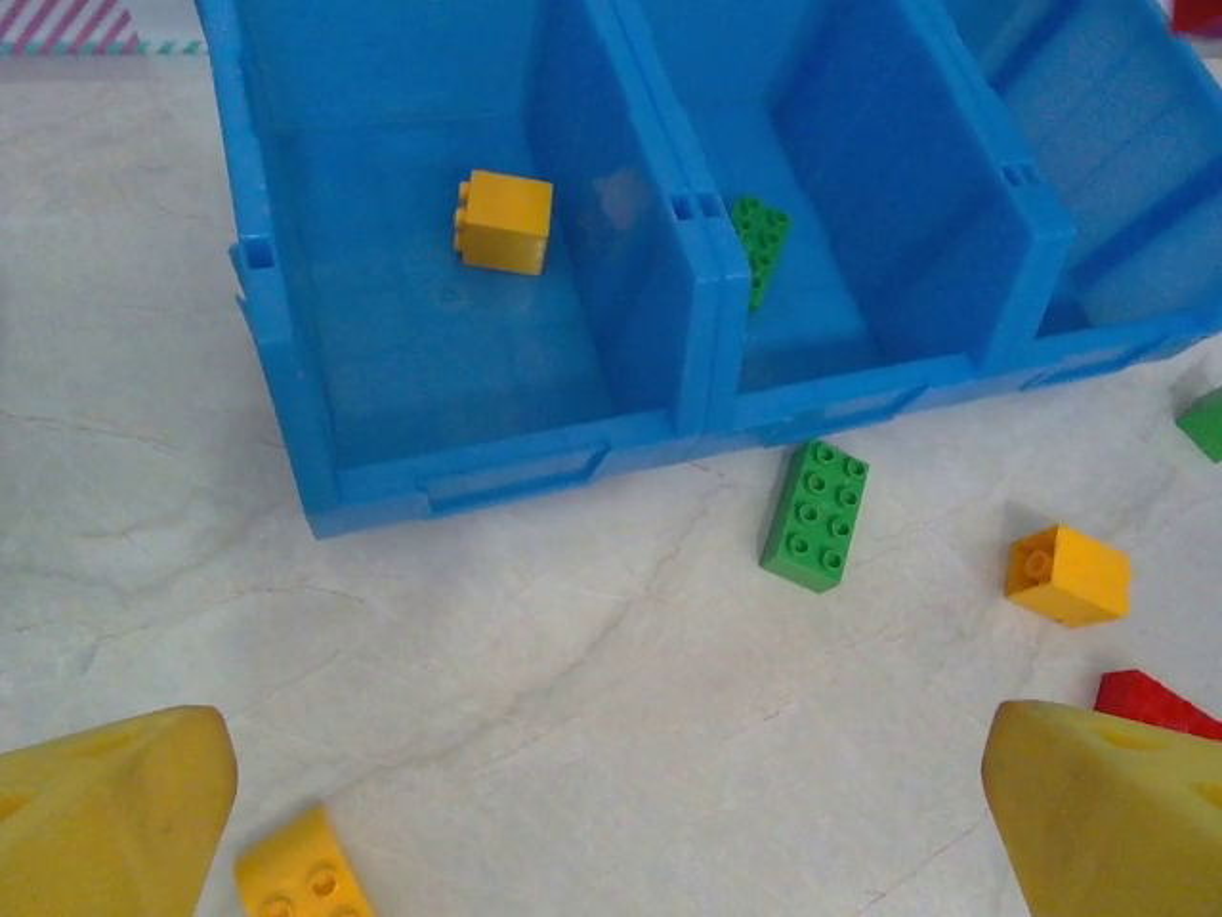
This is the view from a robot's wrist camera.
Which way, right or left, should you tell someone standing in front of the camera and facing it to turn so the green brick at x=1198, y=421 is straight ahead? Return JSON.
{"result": "left"}
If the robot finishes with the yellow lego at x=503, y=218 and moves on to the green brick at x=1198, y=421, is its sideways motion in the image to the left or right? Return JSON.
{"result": "right"}
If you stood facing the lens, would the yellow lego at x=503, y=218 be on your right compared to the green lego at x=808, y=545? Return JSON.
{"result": "yes"}
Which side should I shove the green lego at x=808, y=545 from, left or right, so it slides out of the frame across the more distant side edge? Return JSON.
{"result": "right"}
